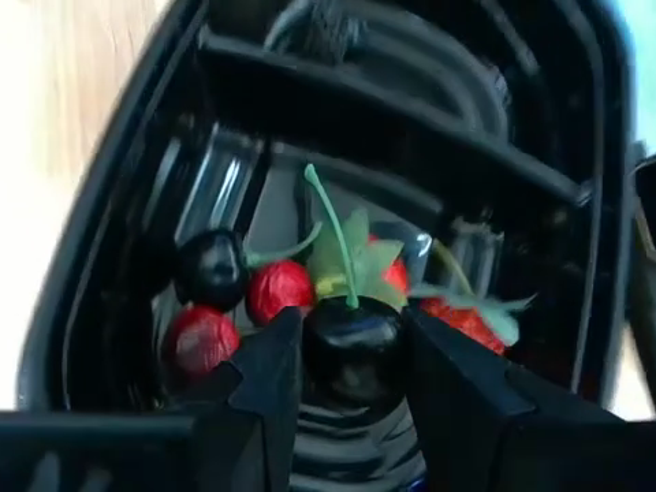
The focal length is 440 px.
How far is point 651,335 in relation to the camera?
0.205m

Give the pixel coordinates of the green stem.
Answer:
[339, 239]

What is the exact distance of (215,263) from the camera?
0.457 ft

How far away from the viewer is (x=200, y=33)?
5.20 inches

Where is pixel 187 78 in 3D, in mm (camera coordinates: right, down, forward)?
(-44, -52, 135)

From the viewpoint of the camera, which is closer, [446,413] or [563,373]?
[446,413]

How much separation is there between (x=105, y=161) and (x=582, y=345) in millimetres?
149

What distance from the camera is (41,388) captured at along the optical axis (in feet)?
0.291

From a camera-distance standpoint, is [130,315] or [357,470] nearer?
[130,315]

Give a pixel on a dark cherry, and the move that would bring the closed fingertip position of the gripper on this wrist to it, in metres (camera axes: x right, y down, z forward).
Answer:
[354, 349], offset (0.003, 0.003, -0.012)

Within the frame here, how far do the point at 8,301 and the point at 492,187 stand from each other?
6.92 inches

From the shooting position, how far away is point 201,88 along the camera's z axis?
14.7 cm

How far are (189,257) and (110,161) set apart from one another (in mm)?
42

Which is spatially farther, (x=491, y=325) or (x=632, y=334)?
(x=632, y=334)

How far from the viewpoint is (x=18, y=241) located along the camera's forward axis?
143 millimetres

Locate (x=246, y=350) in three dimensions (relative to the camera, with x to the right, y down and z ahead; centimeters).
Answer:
(-1.5, 1.9, 7.8)

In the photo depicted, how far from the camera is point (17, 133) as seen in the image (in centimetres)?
15.1

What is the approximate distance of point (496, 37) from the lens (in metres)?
0.190

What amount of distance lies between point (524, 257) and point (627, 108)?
62 mm
